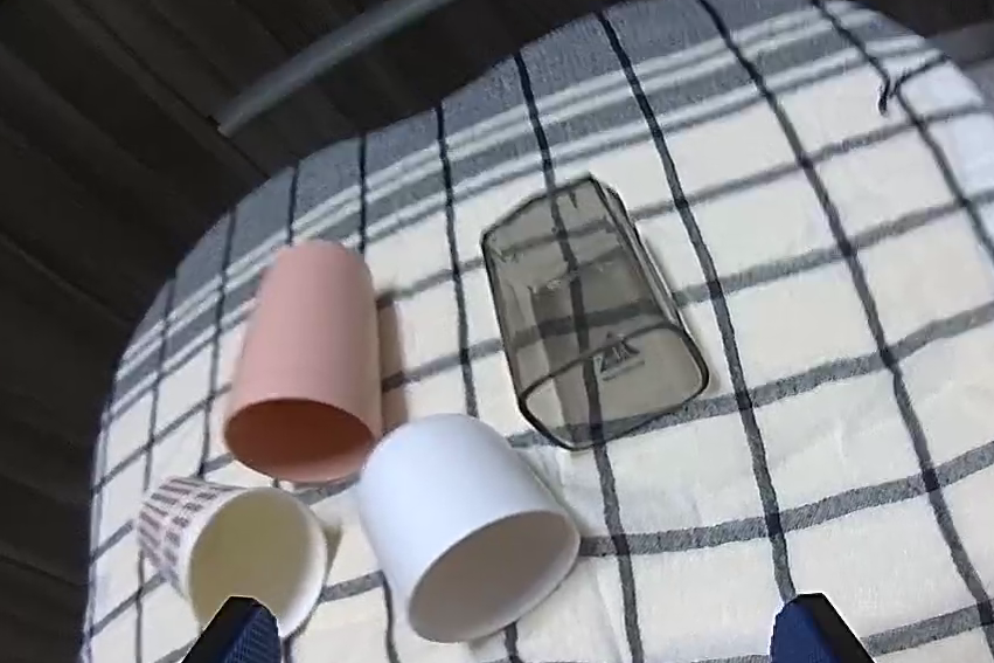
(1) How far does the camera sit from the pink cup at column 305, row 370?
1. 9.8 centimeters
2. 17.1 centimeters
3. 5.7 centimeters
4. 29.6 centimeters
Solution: 4.
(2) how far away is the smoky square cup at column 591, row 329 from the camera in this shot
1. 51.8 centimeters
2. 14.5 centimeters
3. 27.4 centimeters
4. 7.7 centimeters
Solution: 3.
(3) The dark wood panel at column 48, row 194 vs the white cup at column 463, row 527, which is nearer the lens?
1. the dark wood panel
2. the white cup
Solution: 2.
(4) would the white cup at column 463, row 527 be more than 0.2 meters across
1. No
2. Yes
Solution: 1.
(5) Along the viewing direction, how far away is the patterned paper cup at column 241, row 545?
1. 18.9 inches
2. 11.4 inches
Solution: 2.
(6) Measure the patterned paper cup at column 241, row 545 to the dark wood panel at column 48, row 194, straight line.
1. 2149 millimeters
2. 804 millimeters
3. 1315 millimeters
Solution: 2.
